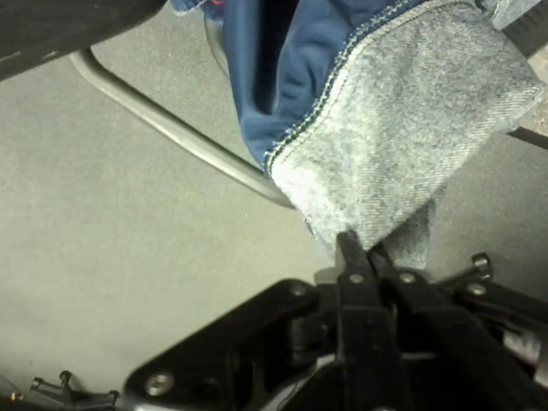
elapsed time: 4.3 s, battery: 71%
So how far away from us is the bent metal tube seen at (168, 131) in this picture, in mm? 480 millimeters
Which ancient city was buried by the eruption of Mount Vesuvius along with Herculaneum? Pompeii
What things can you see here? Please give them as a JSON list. ["denim garment", "blue lining fabric", "bent metal tube", "black gripper", "grey floor", "dark panel at the top left"]
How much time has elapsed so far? 4.3 s have elapsed.
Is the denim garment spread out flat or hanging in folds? It is hanging in folds.
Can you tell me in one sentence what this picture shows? A black gripper is at a piece of inside-out denim clothing with a dark blue lining, hanging by a curved metal tube above a grey floor.
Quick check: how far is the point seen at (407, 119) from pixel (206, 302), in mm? 2051 millimeters
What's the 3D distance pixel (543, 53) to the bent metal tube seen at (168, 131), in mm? 954 millimeters
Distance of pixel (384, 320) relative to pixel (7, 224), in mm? 2151 millimeters
